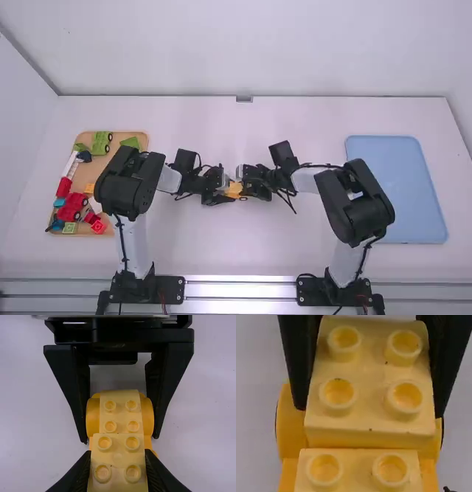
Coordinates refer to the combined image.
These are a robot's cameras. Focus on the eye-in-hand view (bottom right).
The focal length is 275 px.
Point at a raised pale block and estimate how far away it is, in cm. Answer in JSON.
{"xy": [369, 378], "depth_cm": 7.2}
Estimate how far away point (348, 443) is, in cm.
6.9
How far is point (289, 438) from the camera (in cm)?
8.8
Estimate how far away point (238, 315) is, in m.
0.173
